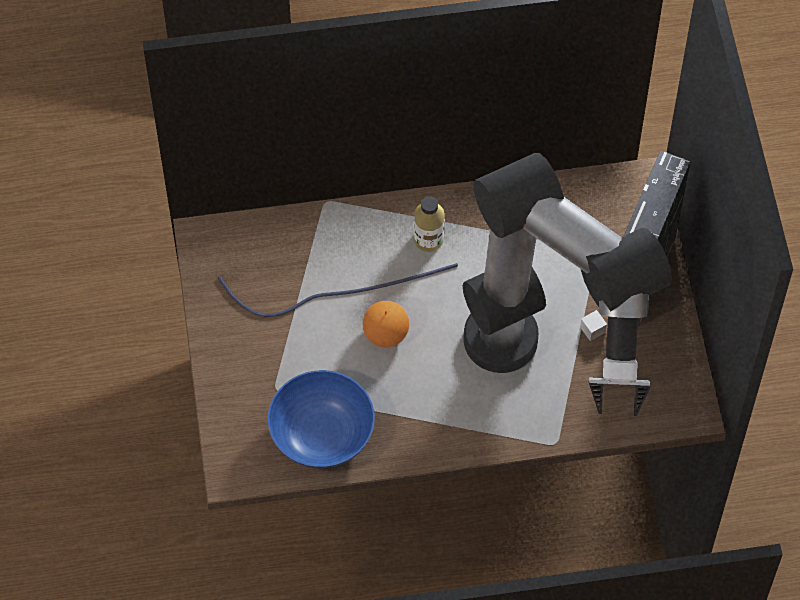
Looking at this photo, what's the depth of the point at (128, 395), in m?

Around 5.36m.

I'm checking: the cube near (593, 325) further than 3m from the camera? Yes or no?

Yes.

Range to the bottle near (429, 225), in m?

Around 4.40m.

Camera distance of the bowl near (321, 419), in m?

Around 4.31m.

What's the camera's distance to the point at (147, 464), in m?

Around 5.29m.

How much distance separates the camera from the point at (295, 420), in m?

Around 4.31m.

